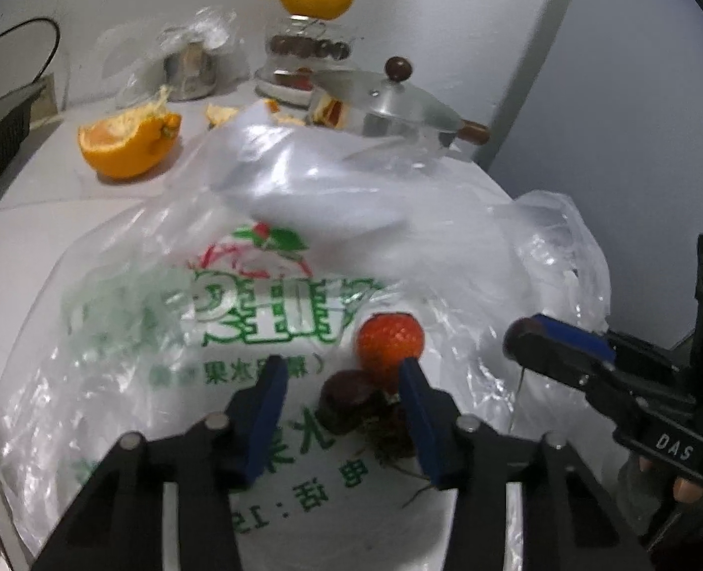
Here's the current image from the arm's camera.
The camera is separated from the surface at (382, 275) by 7 inches.
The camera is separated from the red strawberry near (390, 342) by 5 inches.
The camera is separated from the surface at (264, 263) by 5 inches.
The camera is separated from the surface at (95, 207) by 7 inches.
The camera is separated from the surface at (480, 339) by 6 inches.
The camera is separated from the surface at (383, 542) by 4 inches.
